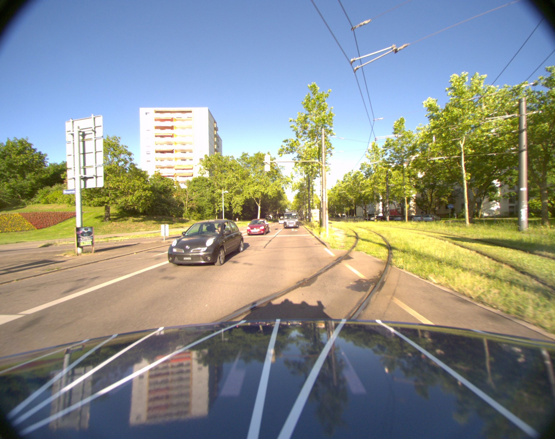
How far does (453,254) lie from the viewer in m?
6.71

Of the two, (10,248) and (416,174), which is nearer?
(10,248)

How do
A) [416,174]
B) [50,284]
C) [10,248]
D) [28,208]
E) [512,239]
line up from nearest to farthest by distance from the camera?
[50,284]
[512,239]
[10,248]
[28,208]
[416,174]

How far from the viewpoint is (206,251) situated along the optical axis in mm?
6091

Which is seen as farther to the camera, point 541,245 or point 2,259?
point 2,259

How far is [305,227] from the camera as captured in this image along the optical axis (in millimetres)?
24021

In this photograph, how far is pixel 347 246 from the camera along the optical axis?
9387mm

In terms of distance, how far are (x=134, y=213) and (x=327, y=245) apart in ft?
107

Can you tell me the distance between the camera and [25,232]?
20.6 m

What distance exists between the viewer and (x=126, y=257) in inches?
350

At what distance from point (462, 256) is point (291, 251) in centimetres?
592

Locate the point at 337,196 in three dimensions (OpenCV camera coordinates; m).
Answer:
(21.27, -9.00, 70.95)

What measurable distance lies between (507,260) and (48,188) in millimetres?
48923

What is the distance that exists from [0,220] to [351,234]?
3985 centimetres

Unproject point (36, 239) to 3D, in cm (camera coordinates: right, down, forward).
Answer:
(-2338, 170, 1885)

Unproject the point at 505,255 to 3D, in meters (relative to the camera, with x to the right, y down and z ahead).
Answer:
(7.36, 1.09, 6.33)

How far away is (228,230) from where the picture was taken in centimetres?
772

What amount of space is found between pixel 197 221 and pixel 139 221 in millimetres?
10979

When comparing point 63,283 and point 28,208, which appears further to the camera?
point 28,208

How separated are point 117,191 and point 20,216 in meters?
13.0

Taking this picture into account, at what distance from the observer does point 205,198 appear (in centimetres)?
4485

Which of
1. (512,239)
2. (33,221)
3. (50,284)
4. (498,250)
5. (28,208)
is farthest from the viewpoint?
(28,208)

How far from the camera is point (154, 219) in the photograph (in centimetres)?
3121
